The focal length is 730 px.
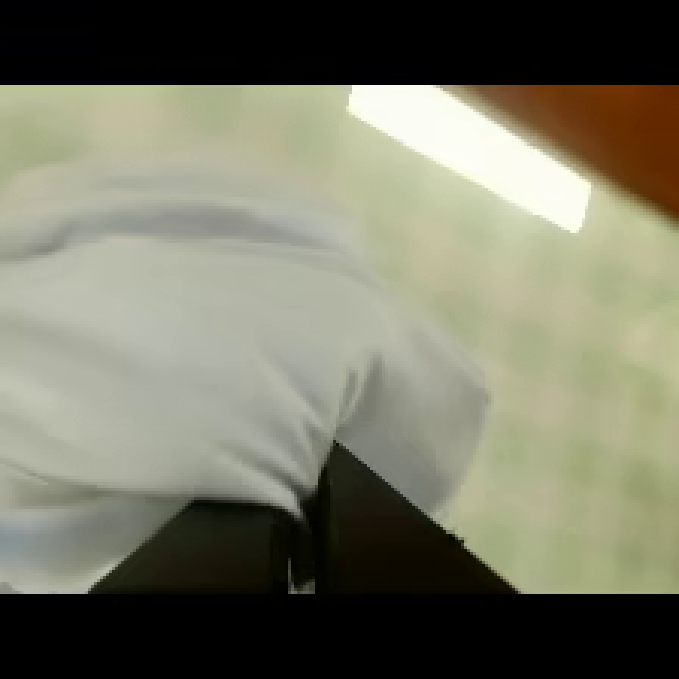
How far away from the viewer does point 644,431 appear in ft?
2.09

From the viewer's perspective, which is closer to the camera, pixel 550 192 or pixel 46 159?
pixel 46 159

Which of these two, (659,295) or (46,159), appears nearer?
(46,159)

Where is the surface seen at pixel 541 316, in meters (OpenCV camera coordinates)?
(0.179, -0.028, 0.581)

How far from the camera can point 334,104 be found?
477 mm

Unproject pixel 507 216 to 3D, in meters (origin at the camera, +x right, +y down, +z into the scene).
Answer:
(0.147, -0.104, 0.560)

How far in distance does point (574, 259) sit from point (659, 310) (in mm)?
114

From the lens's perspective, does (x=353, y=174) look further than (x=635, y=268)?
No

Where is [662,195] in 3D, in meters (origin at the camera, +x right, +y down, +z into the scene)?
(0.314, -0.142, 0.662)

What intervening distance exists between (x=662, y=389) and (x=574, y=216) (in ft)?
0.59

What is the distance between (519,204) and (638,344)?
17.6cm

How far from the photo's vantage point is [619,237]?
0.62m

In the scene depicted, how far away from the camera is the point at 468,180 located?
53.7 cm

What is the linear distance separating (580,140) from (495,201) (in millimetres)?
127

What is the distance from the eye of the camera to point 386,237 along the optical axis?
19.94 inches

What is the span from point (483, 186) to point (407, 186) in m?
0.07

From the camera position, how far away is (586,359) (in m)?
0.60

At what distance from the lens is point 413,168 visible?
0.51 m

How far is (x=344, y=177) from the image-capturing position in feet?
1.59

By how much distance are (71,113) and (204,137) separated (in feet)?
0.26

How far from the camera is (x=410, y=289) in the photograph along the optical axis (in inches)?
20.34
